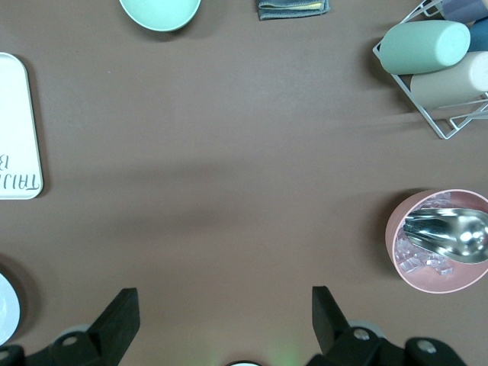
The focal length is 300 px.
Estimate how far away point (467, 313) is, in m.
0.65
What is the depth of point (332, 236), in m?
0.60
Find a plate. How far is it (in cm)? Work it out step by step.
Position in the image: (20, 175)
Opposite edges: (21, 62), (21, 199)
Size in pixels = 199 - 62 = 137 px
Physical size ≈ 25.3 cm
Depth = focal length · physical size / size in pixels = 300 · 25.3 / 137 = 55.4 cm
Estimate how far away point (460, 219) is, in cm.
53.0
